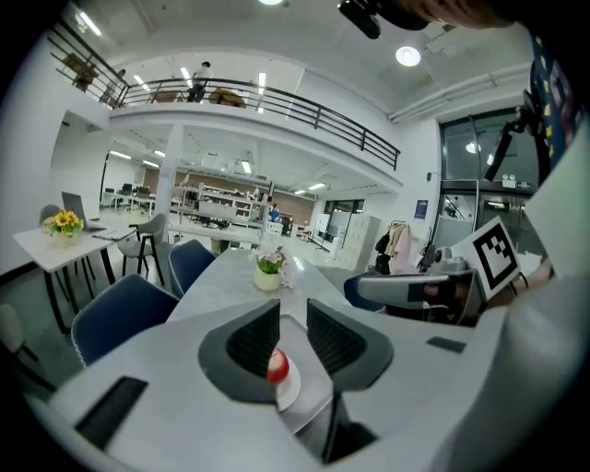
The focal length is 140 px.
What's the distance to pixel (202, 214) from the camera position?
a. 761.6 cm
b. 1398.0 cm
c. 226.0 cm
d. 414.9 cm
c
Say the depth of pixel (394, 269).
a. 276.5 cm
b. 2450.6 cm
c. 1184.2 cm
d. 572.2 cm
a
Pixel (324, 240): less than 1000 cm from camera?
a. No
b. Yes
b
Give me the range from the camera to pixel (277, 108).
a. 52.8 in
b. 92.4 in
b
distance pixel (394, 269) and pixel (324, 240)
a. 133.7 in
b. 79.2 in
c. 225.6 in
a
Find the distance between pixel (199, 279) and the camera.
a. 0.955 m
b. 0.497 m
b
